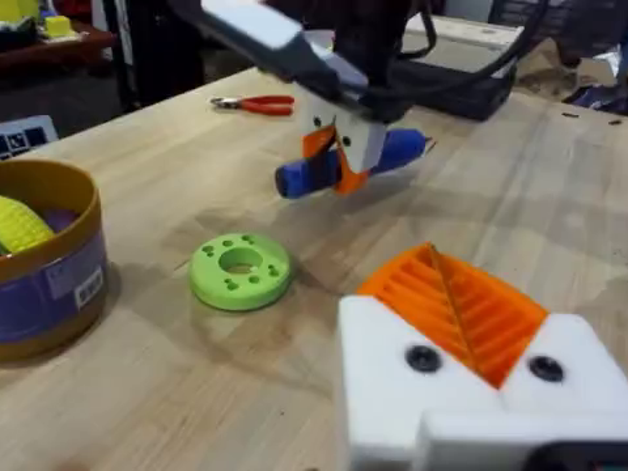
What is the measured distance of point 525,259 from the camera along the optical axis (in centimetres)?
47.7

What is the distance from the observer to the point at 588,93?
1.46m

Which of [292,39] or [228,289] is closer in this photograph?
[292,39]

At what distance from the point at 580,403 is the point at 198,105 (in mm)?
751

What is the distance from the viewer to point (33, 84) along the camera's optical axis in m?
3.33

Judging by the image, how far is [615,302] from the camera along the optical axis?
0.43 m

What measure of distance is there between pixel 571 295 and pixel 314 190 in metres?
0.26

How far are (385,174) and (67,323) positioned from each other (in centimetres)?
40.2

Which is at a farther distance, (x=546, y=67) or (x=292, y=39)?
(x=546, y=67)

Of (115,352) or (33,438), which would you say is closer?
(33,438)

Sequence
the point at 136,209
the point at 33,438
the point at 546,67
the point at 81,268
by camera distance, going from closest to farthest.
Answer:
the point at 33,438, the point at 81,268, the point at 136,209, the point at 546,67

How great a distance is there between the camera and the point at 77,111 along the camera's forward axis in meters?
2.98

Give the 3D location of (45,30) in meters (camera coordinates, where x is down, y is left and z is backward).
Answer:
(-0.609, 0.800, -1.429)

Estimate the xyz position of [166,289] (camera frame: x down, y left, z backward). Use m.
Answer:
(0.047, 0.128, -0.415)

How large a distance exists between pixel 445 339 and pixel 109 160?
0.57 metres

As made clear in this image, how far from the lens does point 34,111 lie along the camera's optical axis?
2946mm

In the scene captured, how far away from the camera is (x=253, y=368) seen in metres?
0.35

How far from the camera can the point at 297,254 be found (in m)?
0.46

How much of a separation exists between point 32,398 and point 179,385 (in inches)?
3.81

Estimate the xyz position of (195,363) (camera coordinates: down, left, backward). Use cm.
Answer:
(9.4, 8.7, -35.1)

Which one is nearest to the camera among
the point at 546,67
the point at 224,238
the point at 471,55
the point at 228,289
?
the point at 228,289

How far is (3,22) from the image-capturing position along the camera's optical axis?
50.76 inches

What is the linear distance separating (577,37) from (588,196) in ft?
4.56
